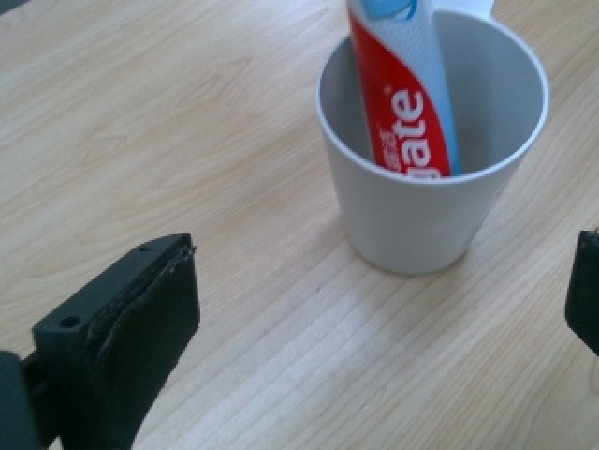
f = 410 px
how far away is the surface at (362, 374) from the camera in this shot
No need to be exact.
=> It's roughly 7 inches from the lens.
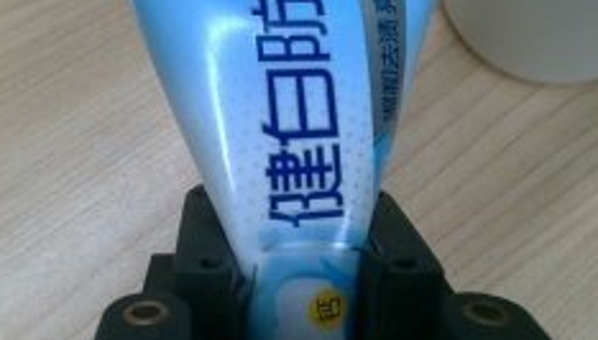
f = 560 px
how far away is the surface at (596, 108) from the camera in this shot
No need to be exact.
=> It's roughly 7 inches from the lens.
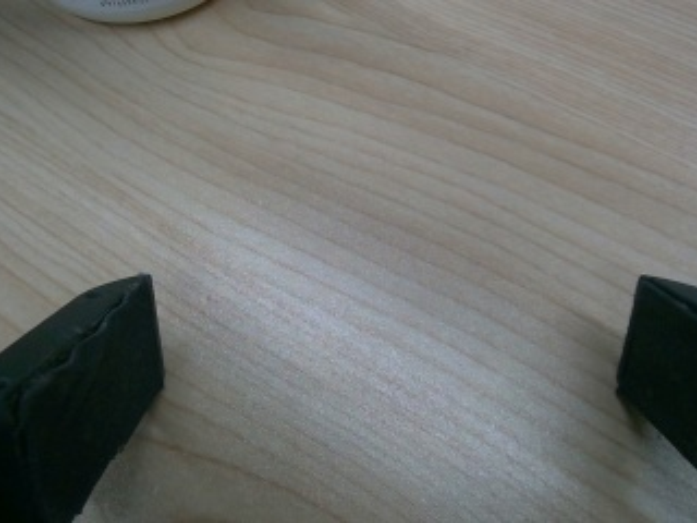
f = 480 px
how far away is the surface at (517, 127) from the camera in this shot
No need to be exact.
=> It's roughly 5 inches from the lens.
